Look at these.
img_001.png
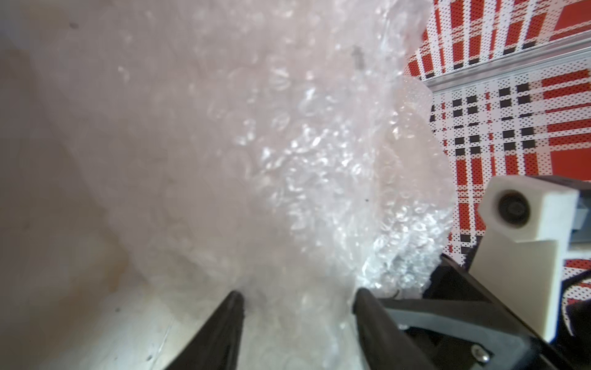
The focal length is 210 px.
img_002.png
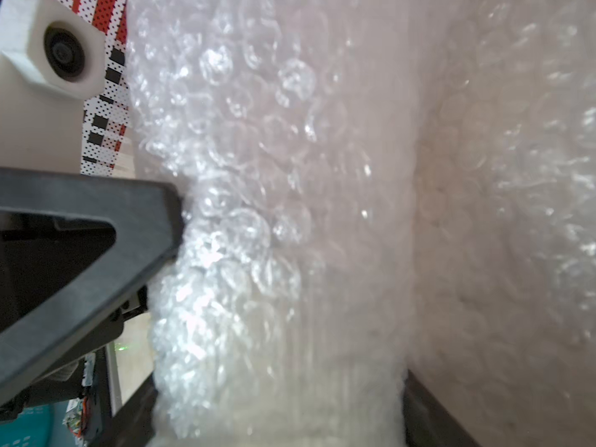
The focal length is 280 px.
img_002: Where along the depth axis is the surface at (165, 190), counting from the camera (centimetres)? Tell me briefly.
Approximately 6.6 cm.
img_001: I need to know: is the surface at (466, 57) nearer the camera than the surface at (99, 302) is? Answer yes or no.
no
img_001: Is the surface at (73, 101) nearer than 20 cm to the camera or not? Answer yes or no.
yes
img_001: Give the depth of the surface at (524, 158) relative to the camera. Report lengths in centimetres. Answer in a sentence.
The depth is 51.5 cm.
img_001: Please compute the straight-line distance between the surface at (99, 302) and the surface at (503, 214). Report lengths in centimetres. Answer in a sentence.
My estimate is 21.8 cm.
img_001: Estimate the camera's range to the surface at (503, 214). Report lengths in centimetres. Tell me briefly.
Somewhere near 12.9 cm.
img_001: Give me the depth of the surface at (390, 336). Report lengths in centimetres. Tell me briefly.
About 6.6 cm.
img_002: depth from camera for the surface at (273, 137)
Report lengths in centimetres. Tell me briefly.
Looks like 6.0 cm.
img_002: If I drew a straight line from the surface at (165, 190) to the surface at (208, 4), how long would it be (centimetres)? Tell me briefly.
About 3.9 cm, straight-line.
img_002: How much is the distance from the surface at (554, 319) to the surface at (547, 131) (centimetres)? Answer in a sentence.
The distance is about 4.7 cm.
